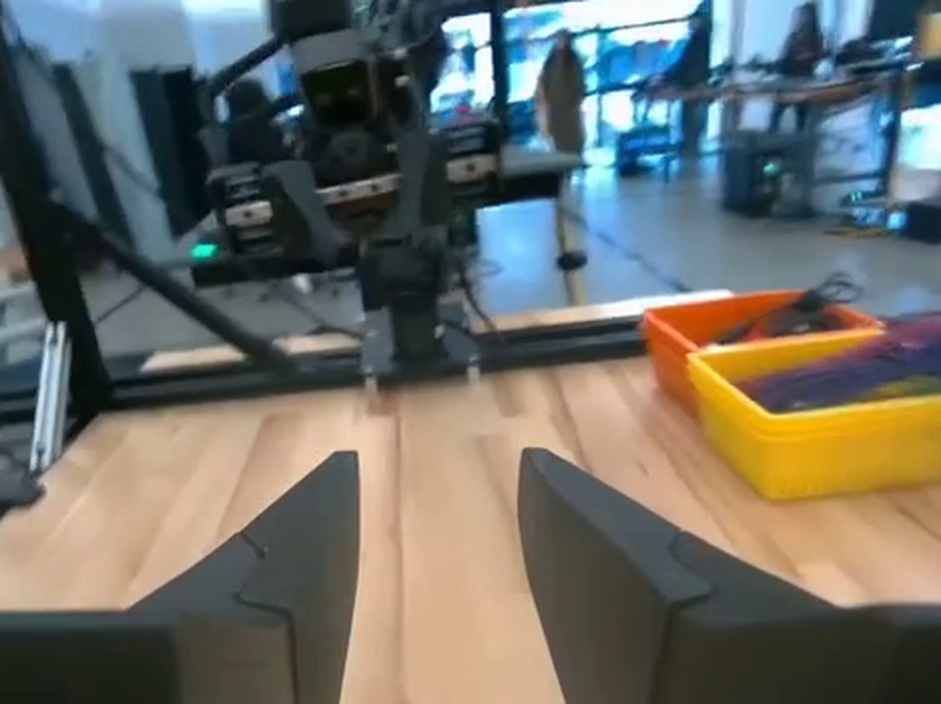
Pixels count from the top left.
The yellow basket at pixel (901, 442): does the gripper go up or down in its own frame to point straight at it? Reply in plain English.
Shift down.
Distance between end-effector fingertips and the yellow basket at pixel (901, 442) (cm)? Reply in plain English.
My estimate: 43.7 cm.
